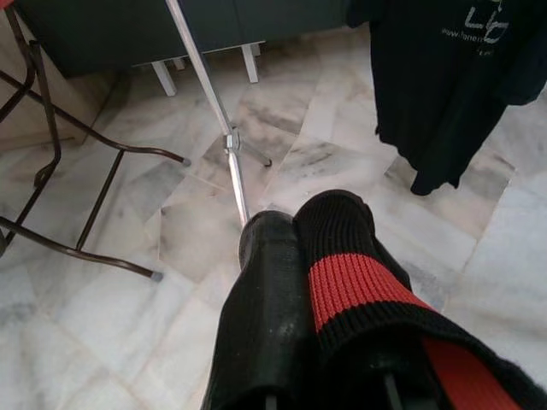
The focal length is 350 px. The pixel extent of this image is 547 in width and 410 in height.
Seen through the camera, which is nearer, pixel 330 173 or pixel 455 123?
pixel 455 123

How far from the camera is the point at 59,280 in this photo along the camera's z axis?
1.008 meters

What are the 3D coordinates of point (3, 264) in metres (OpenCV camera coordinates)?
(-0.863, 0.193, 1.086)

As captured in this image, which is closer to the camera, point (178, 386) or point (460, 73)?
point (460, 73)

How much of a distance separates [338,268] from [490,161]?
1119 millimetres

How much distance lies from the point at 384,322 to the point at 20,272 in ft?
4.196

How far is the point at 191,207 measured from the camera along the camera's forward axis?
1.103 m

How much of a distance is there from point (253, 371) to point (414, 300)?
0.041 metres

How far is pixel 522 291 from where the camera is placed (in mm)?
768

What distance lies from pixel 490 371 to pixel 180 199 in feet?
3.699

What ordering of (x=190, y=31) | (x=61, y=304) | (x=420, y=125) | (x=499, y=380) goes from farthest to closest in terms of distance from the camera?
1. (x=61, y=304)
2. (x=420, y=125)
3. (x=190, y=31)
4. (x=499, y=380)

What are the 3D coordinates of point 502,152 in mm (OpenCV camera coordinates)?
(667, -151, 1014)

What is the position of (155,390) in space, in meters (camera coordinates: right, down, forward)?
(-0.271, 0.422, 0.771)

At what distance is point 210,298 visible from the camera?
887 millimetres

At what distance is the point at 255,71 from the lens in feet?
4.892

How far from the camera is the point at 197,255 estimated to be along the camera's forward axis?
97.7 centimetres

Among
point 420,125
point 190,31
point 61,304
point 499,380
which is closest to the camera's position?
point 499,380

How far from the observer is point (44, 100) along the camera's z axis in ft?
3.197

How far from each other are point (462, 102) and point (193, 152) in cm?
93.0

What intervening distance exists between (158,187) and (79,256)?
378 millimetres

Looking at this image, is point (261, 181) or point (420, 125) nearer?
point (420, 125)

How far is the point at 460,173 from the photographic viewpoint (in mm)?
804

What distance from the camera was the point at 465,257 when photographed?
2.753ft
